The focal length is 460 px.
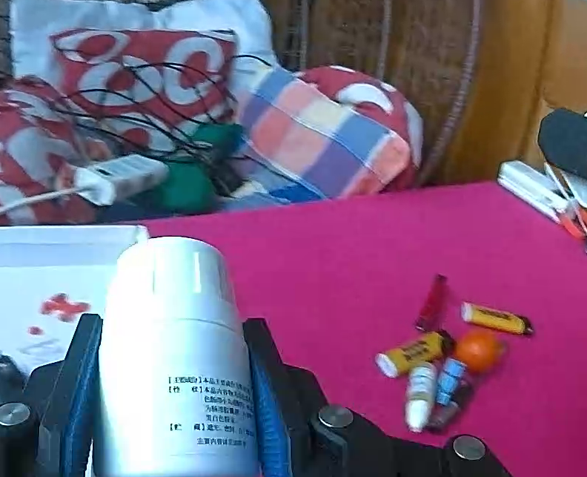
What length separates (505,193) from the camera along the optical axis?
741 mm

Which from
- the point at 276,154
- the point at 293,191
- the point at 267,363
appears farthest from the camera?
the point at 276,154

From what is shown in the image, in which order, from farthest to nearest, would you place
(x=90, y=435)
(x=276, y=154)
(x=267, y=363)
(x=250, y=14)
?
(x=250, y=14) → (x=276, y=154) → (x=267, y=363) → (x=90, y=435)

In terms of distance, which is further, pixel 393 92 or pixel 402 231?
pixel 393 92

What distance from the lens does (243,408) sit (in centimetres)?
9.0

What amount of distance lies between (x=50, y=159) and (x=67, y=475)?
496mm

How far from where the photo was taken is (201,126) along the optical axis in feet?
2.730

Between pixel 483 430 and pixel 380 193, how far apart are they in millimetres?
380

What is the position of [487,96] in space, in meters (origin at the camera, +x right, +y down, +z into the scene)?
(0.393, -0.261, 0.807)

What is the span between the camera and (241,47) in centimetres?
91.8

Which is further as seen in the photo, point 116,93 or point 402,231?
point 116,93

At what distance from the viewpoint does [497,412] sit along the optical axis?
0.342 m

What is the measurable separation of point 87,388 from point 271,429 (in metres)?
0.038

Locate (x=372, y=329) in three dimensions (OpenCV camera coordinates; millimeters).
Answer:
(74, 81, 405)

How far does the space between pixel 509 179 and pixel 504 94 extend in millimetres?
167

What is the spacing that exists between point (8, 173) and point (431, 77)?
0.693 m

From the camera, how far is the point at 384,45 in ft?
2.747

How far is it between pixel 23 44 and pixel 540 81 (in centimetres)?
97.9

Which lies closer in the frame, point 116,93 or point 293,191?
point 293,191

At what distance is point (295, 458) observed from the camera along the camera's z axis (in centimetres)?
7.6

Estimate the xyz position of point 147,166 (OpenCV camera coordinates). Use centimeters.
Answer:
(-18.3, -9.1, 55.0)

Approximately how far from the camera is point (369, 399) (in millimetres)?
336

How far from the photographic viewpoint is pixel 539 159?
30.03 inches
